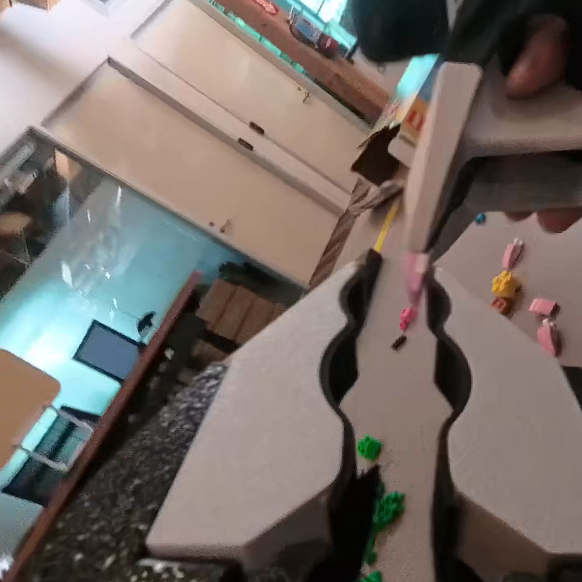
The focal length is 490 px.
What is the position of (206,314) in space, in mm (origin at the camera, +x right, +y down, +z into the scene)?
(-624, 215, 4260)

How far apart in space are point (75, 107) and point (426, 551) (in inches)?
190.37

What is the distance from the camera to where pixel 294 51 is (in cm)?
374.8

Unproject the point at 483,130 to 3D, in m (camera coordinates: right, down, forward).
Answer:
(0.064, -0.052, 0.152)

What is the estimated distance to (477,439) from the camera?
7.3cm

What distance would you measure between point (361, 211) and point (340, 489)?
26.67 inches

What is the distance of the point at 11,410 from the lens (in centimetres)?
156.4

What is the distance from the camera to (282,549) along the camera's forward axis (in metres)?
0.066

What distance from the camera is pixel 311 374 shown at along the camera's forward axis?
93 millimetres

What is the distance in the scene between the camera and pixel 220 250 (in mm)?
4522

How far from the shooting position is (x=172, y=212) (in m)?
4.378

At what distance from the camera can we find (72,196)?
166.94 inches

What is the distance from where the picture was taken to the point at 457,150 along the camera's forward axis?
0.151 m

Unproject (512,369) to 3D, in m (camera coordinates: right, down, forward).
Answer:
(0.043, 0.015, 0.086)
